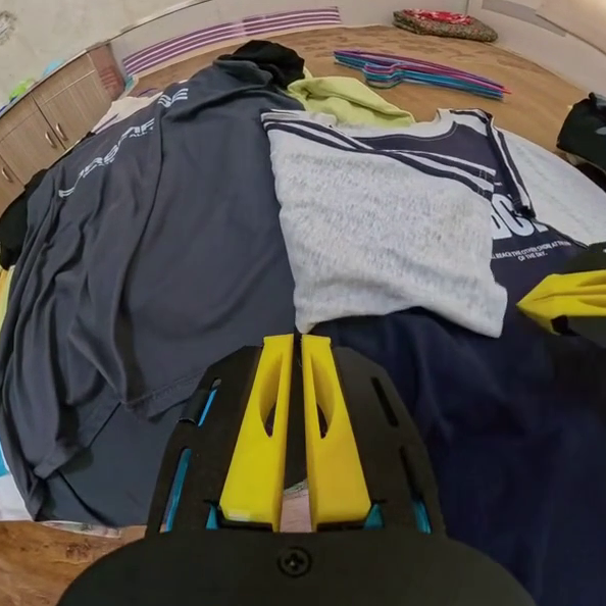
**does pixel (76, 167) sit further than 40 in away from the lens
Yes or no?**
no

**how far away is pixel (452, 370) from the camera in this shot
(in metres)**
~0.154 m

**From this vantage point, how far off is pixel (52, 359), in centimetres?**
~18.4 cm

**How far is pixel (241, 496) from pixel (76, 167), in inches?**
~22.8 in

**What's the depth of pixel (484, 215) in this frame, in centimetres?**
~23.5 cm

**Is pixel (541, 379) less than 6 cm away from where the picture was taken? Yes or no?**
no

